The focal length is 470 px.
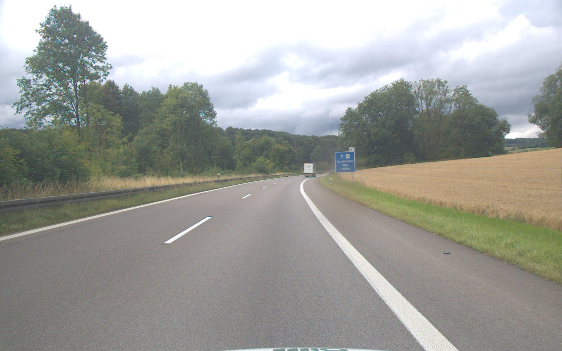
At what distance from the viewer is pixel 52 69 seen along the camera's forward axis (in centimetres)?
4928

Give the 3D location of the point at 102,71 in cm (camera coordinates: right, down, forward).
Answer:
(-2243, -1181, 5775)

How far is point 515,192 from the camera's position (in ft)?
99.1

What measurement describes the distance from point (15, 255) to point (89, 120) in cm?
5096

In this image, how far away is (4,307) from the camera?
17.6 feet

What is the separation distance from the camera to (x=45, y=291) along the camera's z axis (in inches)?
239

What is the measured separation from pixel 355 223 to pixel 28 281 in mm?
10168

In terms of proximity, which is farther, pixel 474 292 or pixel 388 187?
pixel 388 187

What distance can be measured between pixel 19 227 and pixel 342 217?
995cm

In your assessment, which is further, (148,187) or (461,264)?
(148,187)

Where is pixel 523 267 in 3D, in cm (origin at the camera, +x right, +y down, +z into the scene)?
(397, 151, 789)

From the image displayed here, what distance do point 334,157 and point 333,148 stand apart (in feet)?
4.46

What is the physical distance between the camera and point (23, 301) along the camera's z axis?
18.3ft

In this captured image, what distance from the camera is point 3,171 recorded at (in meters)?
16.2

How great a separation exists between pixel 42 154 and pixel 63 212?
18.3 feet

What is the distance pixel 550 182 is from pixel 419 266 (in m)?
30.0

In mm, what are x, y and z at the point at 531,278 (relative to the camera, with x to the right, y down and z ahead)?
(3712, 1524, 7121)

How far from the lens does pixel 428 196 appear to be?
3477 cm

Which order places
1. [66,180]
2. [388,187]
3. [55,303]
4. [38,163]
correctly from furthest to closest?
[388,187], [66,180], [38,163], [55,303]

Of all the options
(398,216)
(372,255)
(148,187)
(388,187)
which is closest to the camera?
(372,255)

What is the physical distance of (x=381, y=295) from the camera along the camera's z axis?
239 inches

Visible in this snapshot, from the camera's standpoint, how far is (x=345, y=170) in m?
71.6

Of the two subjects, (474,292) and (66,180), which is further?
(66,180)
